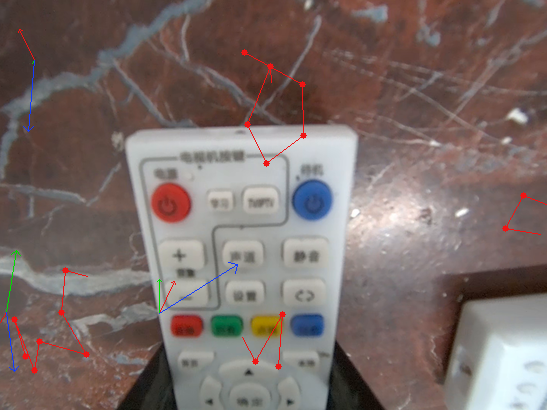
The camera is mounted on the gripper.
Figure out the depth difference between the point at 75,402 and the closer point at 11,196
4.0 cm

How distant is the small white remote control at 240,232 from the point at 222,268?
1.0 cm

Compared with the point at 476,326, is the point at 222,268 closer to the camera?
yes

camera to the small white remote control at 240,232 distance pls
5.8 cm

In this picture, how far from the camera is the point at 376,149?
7.0 cm

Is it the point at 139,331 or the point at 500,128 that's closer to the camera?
the point at 500,128

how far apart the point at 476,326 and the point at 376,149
6.2 cm

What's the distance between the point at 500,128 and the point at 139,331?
12.7 cm

